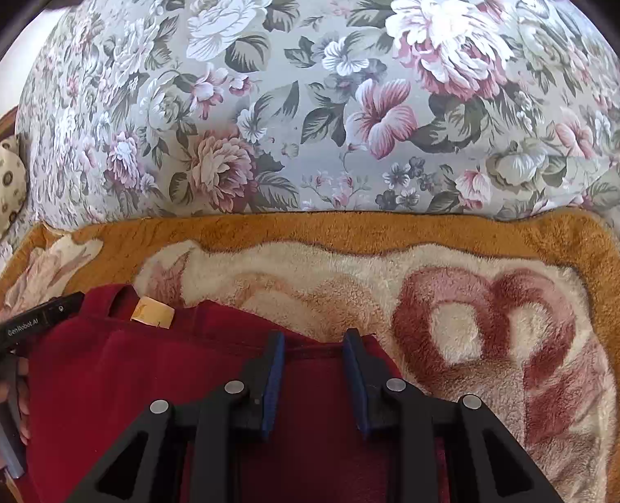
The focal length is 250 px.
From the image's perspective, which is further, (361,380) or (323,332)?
(323,332)

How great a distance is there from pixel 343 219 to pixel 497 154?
0.150 m

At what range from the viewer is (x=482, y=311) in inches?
4.75

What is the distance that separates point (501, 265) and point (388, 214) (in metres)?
0.105

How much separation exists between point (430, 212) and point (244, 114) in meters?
0.186

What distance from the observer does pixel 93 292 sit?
168mm

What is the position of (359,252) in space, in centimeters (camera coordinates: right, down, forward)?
(3.5, 0.1, 17.8)

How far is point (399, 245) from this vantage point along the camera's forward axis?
0.177m

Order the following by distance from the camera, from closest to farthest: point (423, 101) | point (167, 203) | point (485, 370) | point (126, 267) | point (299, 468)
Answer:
1. point (299, 468)
2. point (485, 370)
3. point (423, 101)
4. point (126, 267)
5. point (167, 203)

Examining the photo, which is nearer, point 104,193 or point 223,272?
point 223,272

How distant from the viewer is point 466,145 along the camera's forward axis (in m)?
0.164

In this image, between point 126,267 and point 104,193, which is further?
point 104,193

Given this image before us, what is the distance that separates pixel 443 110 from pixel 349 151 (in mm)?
88

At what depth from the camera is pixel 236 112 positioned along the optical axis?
0.198m

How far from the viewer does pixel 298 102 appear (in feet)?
0.608

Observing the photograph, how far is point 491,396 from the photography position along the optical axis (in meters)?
0.084

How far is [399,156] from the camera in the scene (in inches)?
7.34

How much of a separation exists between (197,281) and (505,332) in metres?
0.211

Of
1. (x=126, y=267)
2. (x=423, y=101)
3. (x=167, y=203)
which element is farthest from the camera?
(x=167, y=203)

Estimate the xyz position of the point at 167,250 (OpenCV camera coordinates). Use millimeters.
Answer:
(-140, -4, 220)

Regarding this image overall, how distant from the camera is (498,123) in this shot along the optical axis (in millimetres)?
145

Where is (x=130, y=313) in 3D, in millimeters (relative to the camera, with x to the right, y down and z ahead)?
(-138, 44, 154)
